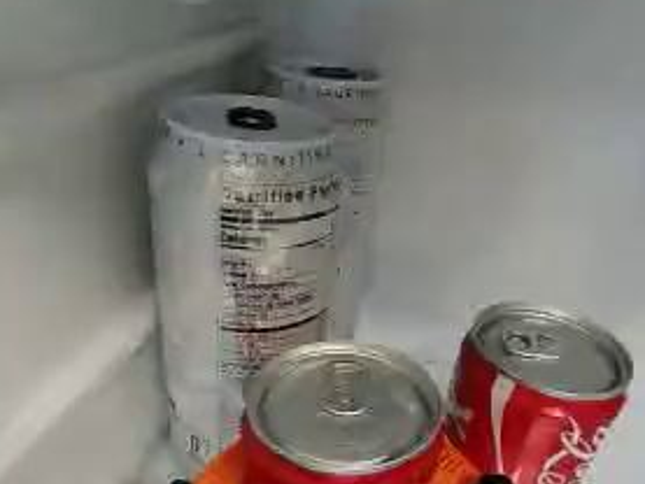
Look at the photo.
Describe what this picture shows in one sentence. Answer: Two tall white cans and two shorter red soda cans stand in a pale, white-walled space, with something orange around the nearest red can.
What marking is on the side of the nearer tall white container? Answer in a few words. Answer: A printed nutrition facts panel
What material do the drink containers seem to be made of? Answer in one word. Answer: Metal
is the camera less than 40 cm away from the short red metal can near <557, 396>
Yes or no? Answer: yes
